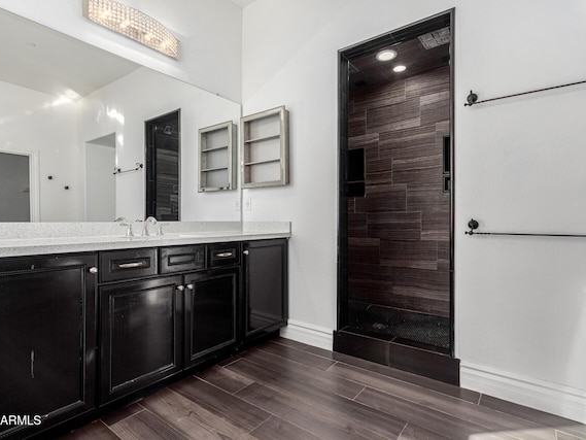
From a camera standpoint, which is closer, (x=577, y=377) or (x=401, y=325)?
(x=577, y=377)

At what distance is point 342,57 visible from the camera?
2.49m

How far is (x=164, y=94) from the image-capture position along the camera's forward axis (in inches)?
96.8

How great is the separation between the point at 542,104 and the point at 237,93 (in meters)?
2.36

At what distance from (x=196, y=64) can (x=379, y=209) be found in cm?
220

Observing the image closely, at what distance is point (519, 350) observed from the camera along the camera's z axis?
68.6 inches

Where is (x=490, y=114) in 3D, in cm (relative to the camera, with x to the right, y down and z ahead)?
(112, -60, 183)

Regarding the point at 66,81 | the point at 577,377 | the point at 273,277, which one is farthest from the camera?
the point at 273,277

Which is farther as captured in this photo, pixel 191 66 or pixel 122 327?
pixel 191 66

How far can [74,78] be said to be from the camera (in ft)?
6.63

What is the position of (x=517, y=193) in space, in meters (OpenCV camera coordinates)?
(1.22, -0.15, 1.75)

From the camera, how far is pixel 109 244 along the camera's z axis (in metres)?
1.62

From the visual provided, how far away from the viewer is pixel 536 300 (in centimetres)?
170

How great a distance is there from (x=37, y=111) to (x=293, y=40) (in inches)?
75.4

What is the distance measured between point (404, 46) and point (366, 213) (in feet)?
5.29

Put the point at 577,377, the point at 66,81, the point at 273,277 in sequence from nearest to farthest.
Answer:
the point at 577,377, the point at 66,81, the point at 273,277

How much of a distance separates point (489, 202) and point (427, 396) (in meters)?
1.15

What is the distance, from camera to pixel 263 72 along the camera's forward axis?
9.66 feet

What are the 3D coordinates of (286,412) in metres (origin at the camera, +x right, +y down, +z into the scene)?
(-0.03, 0.99, 1.67)

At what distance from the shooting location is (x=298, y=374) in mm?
2082

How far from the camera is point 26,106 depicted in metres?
1.86

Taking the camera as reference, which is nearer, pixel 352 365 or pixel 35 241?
pixel 35 241

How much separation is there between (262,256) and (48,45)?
6.09ft
